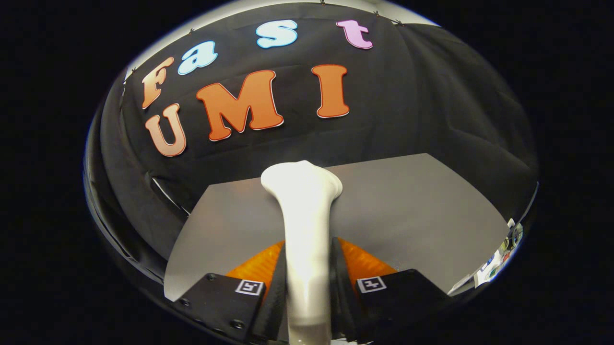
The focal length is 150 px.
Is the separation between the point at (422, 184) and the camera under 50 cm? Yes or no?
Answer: yes
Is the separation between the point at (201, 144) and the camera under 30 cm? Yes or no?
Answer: no
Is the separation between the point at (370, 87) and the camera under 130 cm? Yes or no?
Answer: yes
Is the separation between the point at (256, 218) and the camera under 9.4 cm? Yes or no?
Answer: no
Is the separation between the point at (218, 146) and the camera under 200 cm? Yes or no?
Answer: yes
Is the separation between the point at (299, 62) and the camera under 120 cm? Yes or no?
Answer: yes
